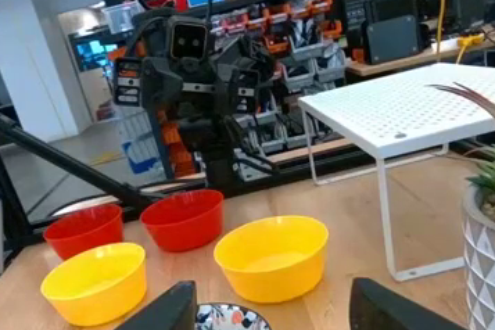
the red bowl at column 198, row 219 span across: 0.10 m.
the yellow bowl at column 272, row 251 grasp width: 0.11 m.
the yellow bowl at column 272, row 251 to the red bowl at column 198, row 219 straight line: 0.12 m.
